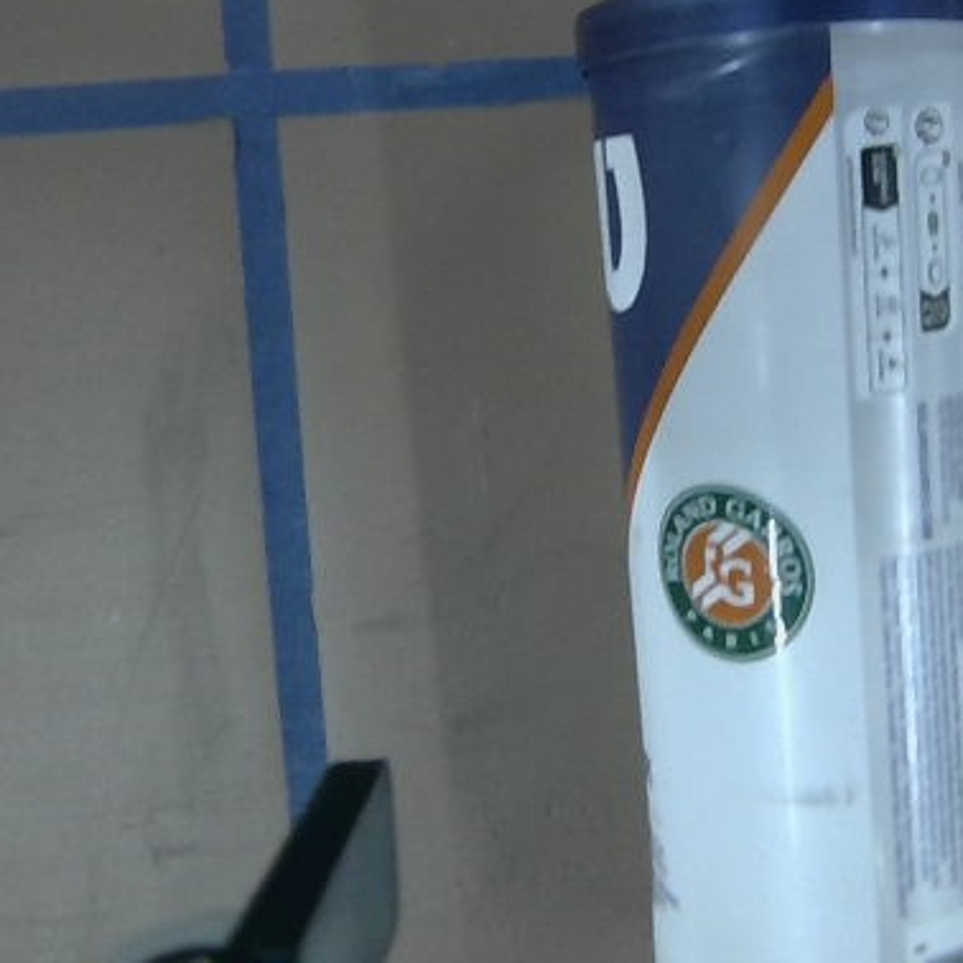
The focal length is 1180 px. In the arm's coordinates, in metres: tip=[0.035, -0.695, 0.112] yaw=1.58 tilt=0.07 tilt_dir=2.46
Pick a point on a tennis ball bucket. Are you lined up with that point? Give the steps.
Tennis ball bucket: at (796, 136)
Going straight down, the gripper lands at: (717, 680)
Offset right in the picture ≈ 0.014 m
Offset up in the picture ≈ 0.091 m
Picture right, in the arm's axes = (cos(yaw), sin(yaw)) = (cos(1.58), sin(1.58)) = (-0.009, 1.000)
Picture up, in the arm's axes = (-sin(yaw), cos(yaw)) = (-1.000, -0.009)
Move = offset right × picture right + offset up × picture up = 0.014 × (-0.009, 1.000) + 0.091 × (-1.000, -0.009) = (-0.091, 0.013) m
New position = tip + move = (0.035, -0.695) + (-0.091, 0.013) = (-0.056, -0.682) m
Length of the move = √((-0.091)² + 0.013²) = 0.092 m
Lined up (within 0.02 m)? 0.092 ≥ 0.02, so no
